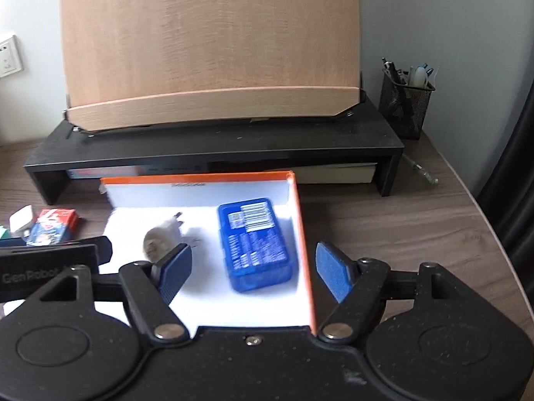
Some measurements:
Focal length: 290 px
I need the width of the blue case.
5.5 centimetres.

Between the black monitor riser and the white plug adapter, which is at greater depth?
The black monitor riser.

